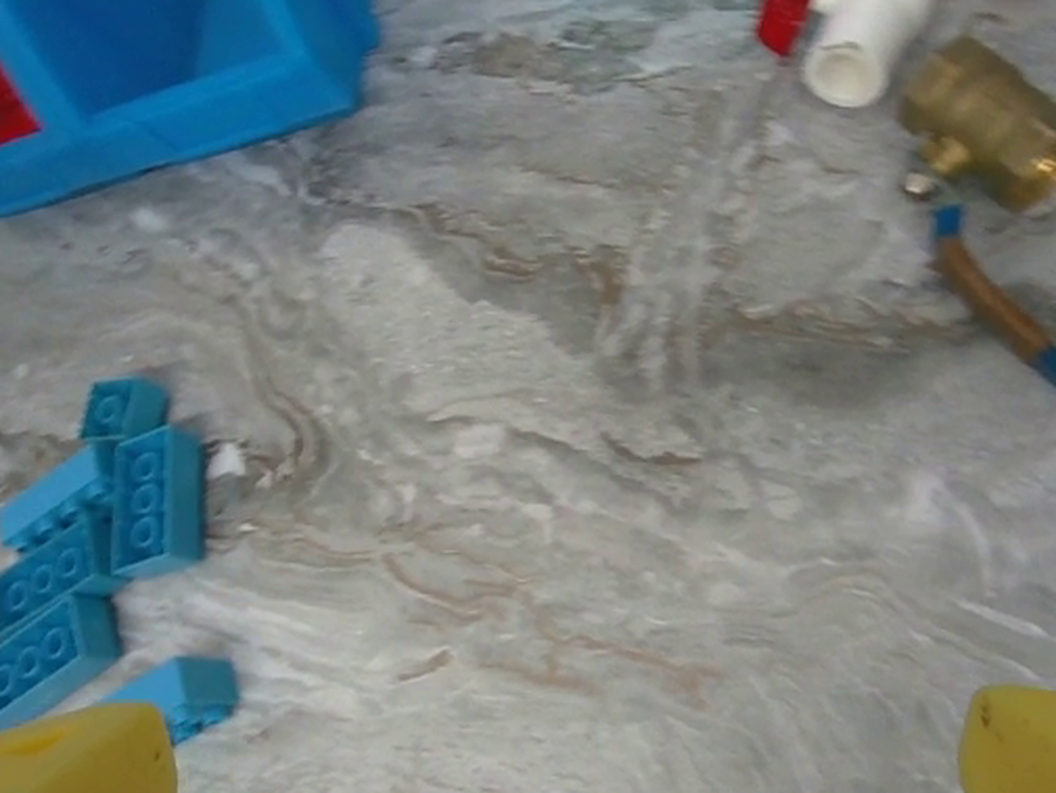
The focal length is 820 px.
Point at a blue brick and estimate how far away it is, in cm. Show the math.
Pixel: (162, 469)
Endpoints: (157, 429), (157, 574)
Size in pixels = 574 - 429 = 145 px
Real size ≈ 6.8 cm
Depth = focal length · real size / size in pixels = 820 · 6.8 / 145 = 38.5 cm
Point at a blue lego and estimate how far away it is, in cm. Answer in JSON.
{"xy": [193, 689], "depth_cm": 32.0}
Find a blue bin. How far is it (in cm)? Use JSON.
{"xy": [157, 40], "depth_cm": 48.1}
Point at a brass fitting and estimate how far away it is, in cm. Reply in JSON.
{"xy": [988, 124], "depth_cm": 27.1}
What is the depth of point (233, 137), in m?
0.429
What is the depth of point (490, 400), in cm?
34.5
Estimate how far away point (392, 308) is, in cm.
38.2
